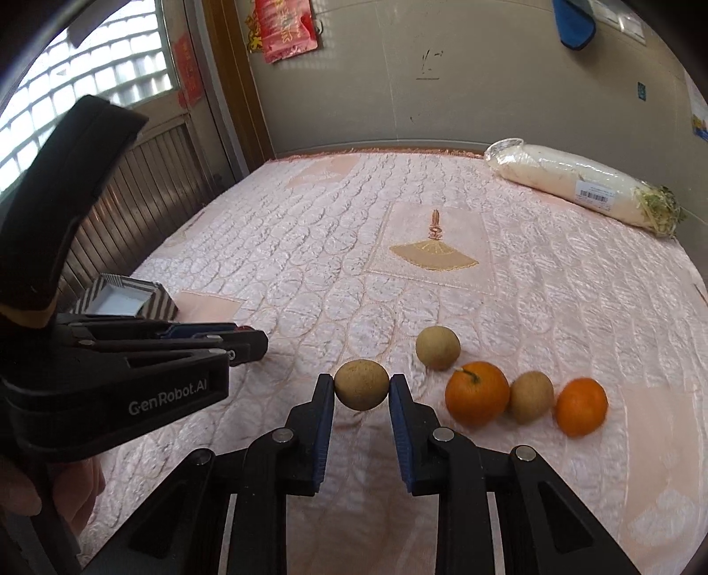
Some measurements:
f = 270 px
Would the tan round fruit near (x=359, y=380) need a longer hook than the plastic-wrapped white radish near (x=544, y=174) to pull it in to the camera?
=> no
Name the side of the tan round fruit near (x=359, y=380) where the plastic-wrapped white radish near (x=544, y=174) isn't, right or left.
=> left
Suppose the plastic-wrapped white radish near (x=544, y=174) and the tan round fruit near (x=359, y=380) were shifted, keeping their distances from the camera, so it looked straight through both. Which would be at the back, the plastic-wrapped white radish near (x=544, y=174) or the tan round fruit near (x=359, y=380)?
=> the plastic-wrapped white radish
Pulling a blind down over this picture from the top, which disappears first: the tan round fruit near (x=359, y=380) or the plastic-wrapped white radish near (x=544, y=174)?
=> the plastic-wrapped white radish
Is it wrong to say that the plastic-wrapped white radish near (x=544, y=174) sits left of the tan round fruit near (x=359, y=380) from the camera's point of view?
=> yes
